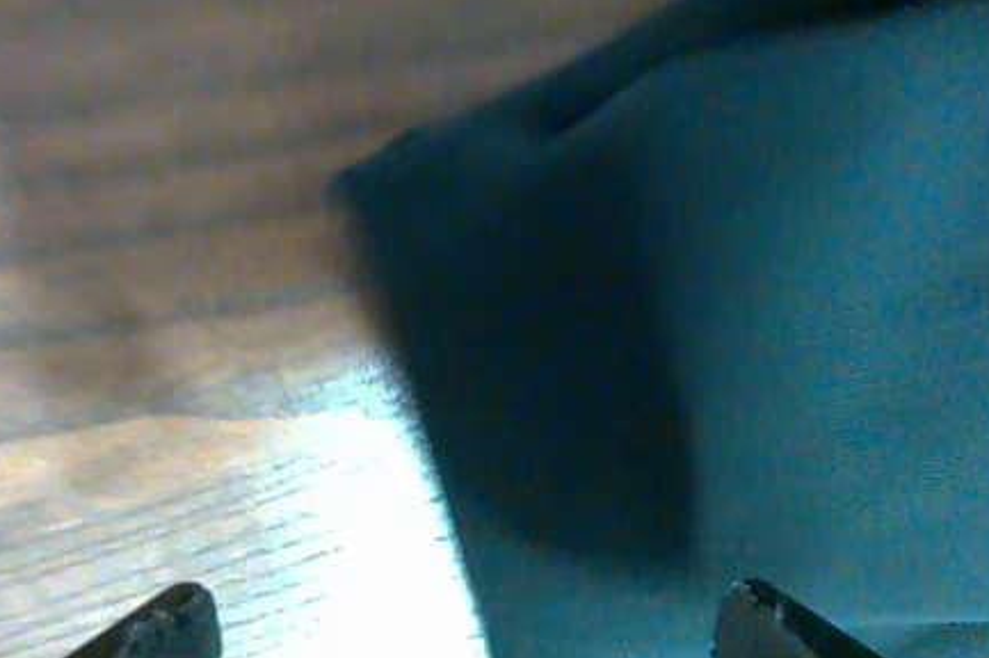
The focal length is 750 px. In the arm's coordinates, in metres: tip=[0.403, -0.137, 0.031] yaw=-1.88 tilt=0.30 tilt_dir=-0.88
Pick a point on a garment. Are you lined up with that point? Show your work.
Garment: pixel (782, 263)
Going straight down, the gripper lands at: (428, 493)
Gap right in the image ≈ 0.064 m
Gap up in the image ≈ 0.043 m
Image right, in the arm's axes = (cos(yaw), sin(yaw)) = (cos(-1.88), sin(-1.88)) = (-0.304, -0.953)
Image up, in the arm's axes = (-sin(yaw), cos(yaw)) = (0.953, -0.304)
Move = gap right × image right + gap up × image up = 0.064 × (-0.304, -0.953) + 0.043 × (0.953, -0.304) = (0.022, -0.074) m
New position = tip + move = (0.403, -0.137) + (0.022, -0.074) = (0.425, -0.211) m
Distance to move = √(0.022² + (-0.074)²) = 0.077 m
Lined up (within 0.02 m)? 0.077 ≥ 0.02, so no
